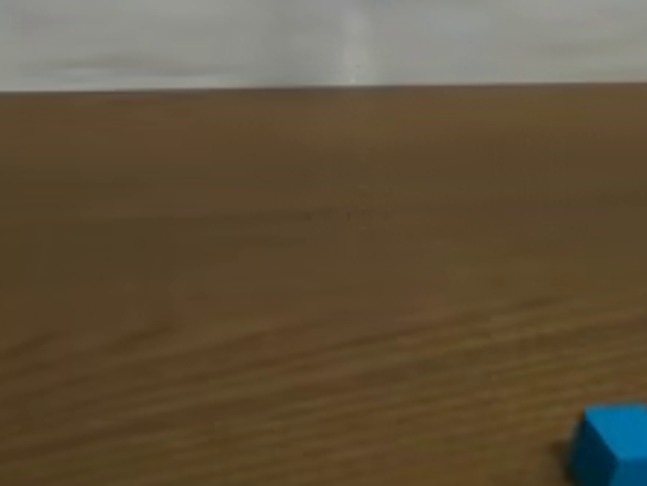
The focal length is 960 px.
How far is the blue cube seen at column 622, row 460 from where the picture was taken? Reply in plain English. The camera's distance to the blue cube seen at column 622, row 460 comes out to 0.354m.
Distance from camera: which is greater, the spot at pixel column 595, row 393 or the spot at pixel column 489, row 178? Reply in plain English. As for the spot at pixel column 595, row 393 and the spot at pixel column 489, row 178, the farther away is the spot at pixel column 489, row 178.
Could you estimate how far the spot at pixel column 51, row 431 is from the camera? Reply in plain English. The camera is separated from the spot at pixel column 51, row 431 by 0.355m.
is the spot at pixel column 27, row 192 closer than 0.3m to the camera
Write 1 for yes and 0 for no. 0
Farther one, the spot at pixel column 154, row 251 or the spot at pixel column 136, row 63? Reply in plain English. Measured from the camera, the farther of the spot at pixel column 154, row 251 and the spot at pixel column 136, row 63 is the spot at pixel column 136, row 63.
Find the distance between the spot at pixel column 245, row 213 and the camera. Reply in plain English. In camera coordinates, the spot at pixel column 245, row 213 has a depth of 0.514m.
